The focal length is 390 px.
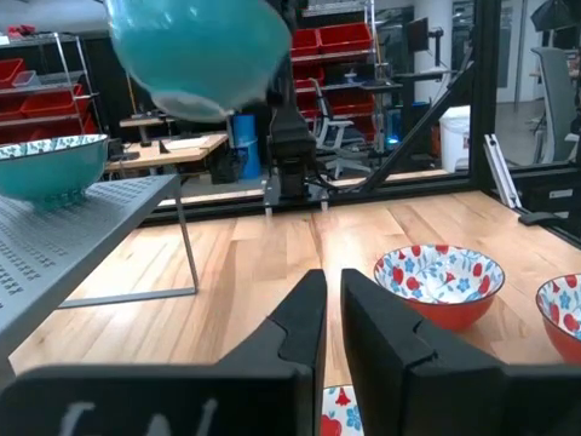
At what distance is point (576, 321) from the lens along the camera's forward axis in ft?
1.098

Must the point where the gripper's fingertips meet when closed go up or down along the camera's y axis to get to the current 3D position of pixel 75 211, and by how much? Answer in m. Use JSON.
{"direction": "up", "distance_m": 0.026}

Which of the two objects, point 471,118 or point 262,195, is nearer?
point 471,118

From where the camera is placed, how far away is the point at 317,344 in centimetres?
6.7

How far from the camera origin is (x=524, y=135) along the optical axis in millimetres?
3801

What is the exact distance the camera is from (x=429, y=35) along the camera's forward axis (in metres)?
3.854

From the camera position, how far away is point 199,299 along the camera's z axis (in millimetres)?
491

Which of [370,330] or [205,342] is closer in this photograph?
[370,330]

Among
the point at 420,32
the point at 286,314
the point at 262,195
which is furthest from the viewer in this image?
the point at 420,32

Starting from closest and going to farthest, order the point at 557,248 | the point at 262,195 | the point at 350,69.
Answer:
the point at 557,248
the point at 262,195
the point at 350,69

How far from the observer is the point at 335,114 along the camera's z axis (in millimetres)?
4324

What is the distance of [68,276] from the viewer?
9.12 inches

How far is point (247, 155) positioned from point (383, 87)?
164.5cm

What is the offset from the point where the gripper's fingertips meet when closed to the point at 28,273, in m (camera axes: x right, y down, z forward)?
(-0.170, 0.013, 0.127)

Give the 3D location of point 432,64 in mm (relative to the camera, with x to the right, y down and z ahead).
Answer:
(1450, -1559, 3955)

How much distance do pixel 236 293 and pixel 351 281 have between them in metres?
0.417

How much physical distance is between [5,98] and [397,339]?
5925mm

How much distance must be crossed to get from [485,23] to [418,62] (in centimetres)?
374.8

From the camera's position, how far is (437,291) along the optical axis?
0.418 metres

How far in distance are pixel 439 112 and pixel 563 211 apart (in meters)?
0.323

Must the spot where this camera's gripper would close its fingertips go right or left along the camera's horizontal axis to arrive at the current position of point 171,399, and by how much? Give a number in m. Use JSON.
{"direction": "left", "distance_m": 0.023}

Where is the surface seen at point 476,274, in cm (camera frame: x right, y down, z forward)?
(19.1, 5.8, 39.7)

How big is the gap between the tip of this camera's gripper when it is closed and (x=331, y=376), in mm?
256

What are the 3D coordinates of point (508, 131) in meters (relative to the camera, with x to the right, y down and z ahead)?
(2.256, -0.893, 3.978)

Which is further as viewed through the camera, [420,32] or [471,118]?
[420,32]

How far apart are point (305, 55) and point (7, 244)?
181.63 inches

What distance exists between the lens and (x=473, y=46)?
671 mm
